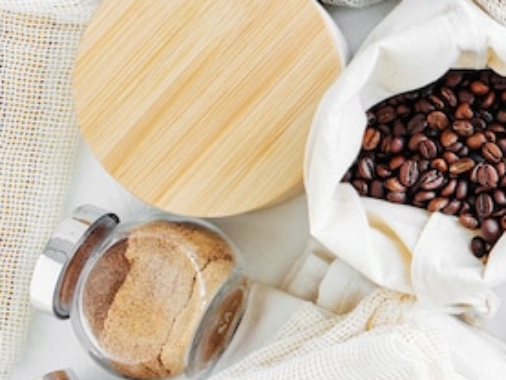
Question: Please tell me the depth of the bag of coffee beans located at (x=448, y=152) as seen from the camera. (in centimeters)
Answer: about 77.0 cm

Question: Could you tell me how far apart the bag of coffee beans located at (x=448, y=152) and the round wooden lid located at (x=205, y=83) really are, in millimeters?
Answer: about 119 mm

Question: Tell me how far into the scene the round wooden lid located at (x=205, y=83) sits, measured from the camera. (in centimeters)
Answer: about 78.4 cm

